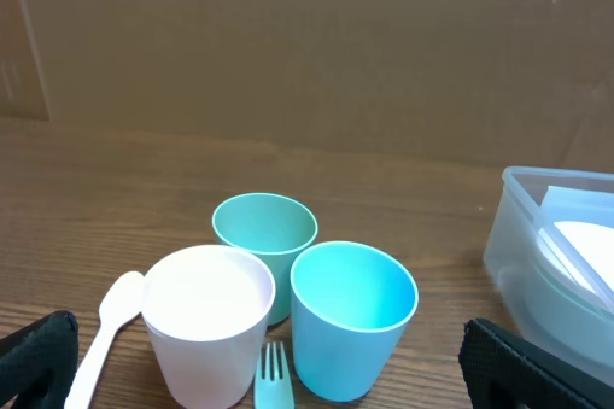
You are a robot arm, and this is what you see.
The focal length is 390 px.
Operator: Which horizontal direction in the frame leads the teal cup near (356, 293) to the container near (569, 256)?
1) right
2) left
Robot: 1)
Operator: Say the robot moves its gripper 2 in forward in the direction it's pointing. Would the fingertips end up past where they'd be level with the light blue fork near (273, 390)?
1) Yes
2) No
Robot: 2)
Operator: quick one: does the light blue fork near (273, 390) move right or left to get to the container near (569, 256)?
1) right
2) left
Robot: 1)
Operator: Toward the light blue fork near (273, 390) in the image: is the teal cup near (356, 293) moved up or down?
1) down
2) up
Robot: 1)
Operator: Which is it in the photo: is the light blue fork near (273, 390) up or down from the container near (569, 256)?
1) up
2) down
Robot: 2)
